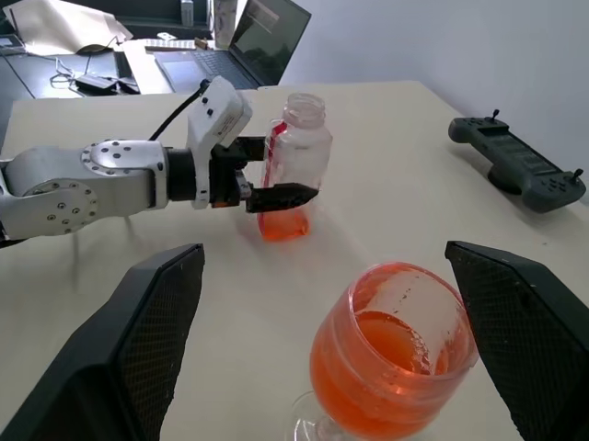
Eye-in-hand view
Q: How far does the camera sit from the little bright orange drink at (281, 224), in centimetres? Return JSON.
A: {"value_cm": 39.7}
